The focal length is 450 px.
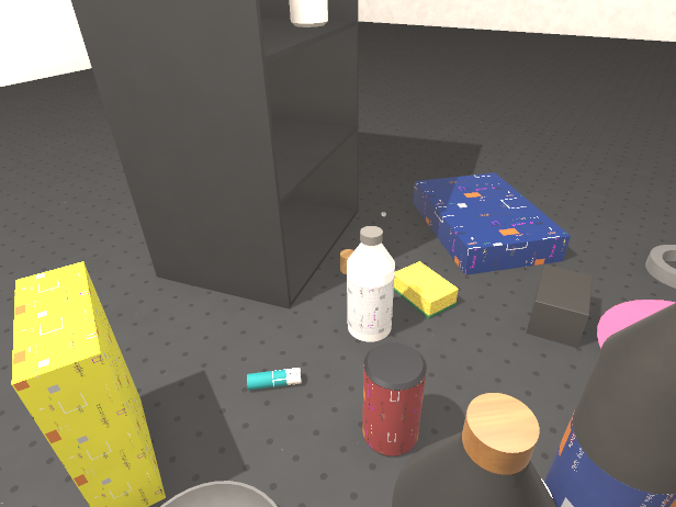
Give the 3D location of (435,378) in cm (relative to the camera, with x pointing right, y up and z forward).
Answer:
(13.1, -16.8, 60.7)

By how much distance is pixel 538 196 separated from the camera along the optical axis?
1.038 m

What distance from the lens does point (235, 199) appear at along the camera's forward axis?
0.649m

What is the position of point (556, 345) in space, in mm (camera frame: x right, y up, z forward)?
(318, -133, 652)

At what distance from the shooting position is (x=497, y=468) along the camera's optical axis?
0.619 feet

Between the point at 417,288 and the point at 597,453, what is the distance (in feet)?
1.296

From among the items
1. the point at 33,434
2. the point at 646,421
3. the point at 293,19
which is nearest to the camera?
the point at 646,421

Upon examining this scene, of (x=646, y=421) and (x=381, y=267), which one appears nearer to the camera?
(x=646, y=421)

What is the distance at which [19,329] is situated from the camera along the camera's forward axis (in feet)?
1.258

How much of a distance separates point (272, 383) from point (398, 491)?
0.369m

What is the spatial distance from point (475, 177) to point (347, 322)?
0.502 meters

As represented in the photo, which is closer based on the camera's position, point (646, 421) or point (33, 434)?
point (646, 421)

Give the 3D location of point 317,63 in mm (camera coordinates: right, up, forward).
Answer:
(-38, 356, 845)

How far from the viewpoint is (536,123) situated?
146.7cm

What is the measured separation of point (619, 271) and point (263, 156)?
0.648 m

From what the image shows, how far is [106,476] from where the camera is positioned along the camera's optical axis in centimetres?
42.5

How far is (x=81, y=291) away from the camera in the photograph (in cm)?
42.5

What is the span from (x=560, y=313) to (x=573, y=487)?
1.005 feet

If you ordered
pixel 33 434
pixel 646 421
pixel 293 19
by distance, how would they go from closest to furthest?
1. pixel 646 421
2. pixel 33 434
3. pixel 293 19

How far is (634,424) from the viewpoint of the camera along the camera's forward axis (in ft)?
0.982

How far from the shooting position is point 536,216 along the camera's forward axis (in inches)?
33.48

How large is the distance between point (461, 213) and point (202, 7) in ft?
1.854
